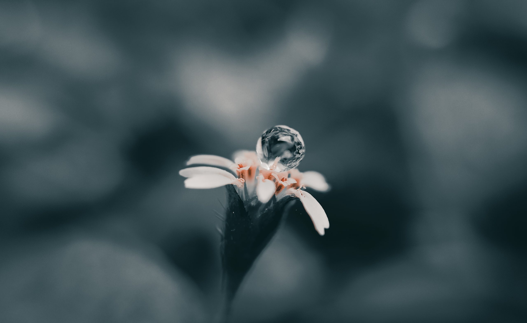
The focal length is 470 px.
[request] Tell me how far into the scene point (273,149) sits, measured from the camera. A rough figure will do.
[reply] 38 mm from the camera.
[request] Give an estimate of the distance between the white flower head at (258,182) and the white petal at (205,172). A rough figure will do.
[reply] It's about 4 mm.
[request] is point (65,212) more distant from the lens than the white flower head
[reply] yep
